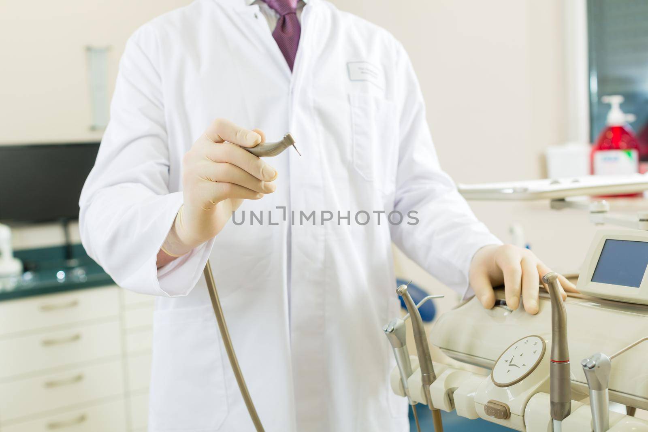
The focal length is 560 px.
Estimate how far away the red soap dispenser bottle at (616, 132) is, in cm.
181.7
